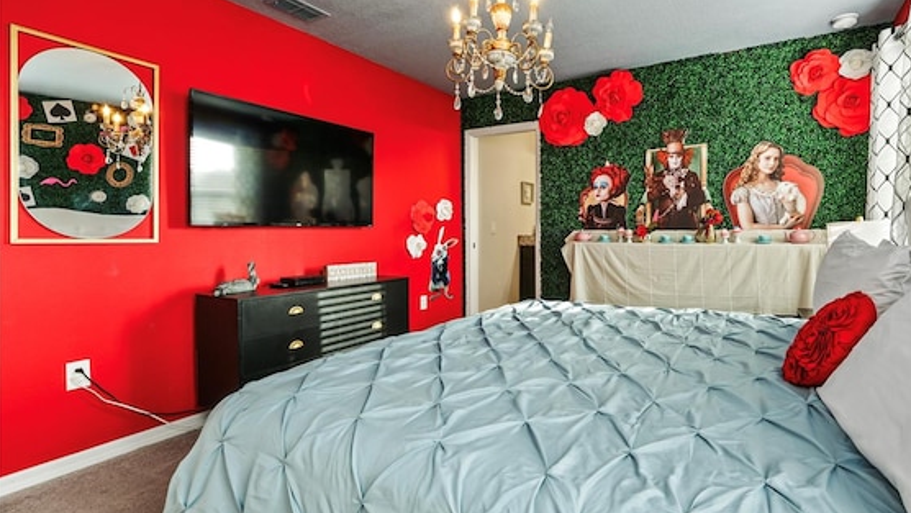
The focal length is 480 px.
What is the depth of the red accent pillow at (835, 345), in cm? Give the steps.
Edge pixels: (864, 292), (788, 383)
Actual size: about 29.6 cm
Size in the image = sqrt((864 - 788)^2 + (383 - 292)^2) = 119 px
Distance from the camera = focal length * actual size / size in the image = 480 * 29.6 / 119 = 119.4 cm
